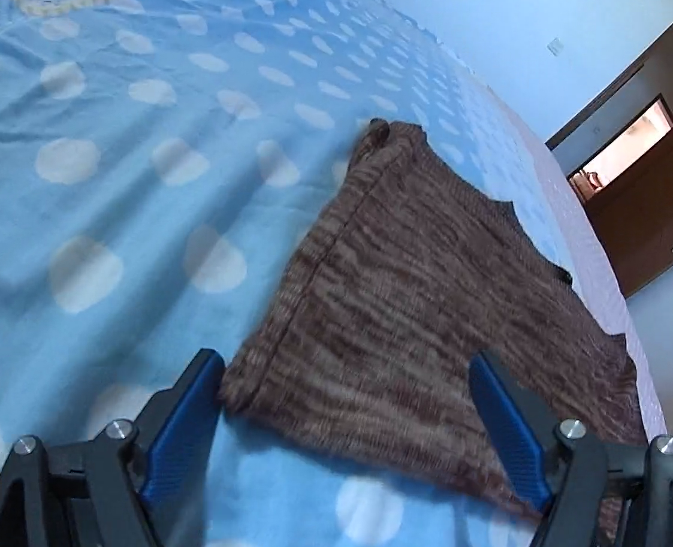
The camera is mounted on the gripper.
What depth does the camera see the bed at (x=57, y=161) at (meters)?
0.112 m
what's the real distance the spot at pixel (x=284, y=156) to the bed at (x=57, y=161)
Measure in meters.
0.122 m
How far are the spot at pixel (x=304, y=160) and the spot at pixel (x=277, y=67) from each other (meters)?
0.117 m
